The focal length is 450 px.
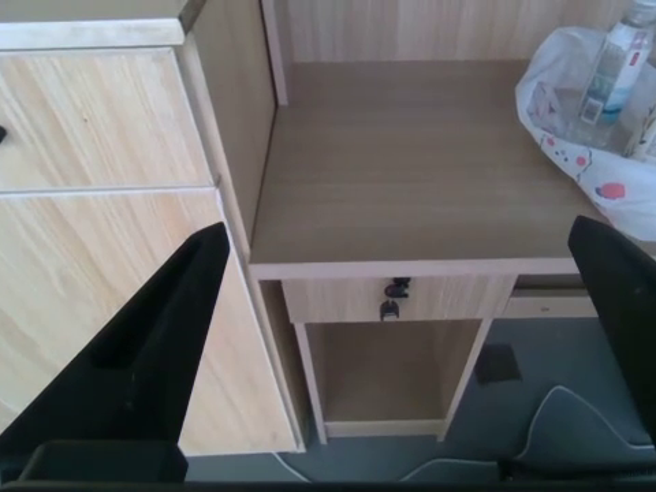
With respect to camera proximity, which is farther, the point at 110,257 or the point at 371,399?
the point at 371,399

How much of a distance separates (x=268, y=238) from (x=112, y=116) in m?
0.219

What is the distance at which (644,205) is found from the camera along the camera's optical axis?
1.590 feet

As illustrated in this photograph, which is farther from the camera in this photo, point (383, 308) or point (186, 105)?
point (383, 308)

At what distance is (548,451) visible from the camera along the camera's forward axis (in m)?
1.005

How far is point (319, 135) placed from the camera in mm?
673

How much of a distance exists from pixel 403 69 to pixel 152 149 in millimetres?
533

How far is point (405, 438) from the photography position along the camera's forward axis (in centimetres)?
105.0

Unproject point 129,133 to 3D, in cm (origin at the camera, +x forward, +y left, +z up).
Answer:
(39.0, 16.9, 9.5)

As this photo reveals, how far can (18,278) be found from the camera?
526 millimetres

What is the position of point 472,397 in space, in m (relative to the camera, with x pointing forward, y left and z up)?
(1.096, -0.366, -0.385)

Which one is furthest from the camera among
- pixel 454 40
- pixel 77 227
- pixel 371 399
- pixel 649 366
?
pixel 371 399

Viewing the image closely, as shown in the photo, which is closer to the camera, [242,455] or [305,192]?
[305,192]

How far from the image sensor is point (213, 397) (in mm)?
762

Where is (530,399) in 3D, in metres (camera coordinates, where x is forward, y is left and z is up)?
(1.080, -0.513, -0.389)

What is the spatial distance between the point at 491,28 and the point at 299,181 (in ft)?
1.491

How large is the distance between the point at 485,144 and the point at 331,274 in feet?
1.042

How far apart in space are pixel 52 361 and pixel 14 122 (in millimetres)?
420

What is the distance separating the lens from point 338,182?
604 millimetres

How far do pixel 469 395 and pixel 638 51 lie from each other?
0.844m

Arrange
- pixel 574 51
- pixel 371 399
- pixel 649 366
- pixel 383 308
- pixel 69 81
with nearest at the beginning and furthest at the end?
pixel 649 366 → pixel 69 81 → pixel 383 308 → pixel 574 51 → pixel 371 399

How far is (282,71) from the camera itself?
686mm

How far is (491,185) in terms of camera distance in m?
0.586
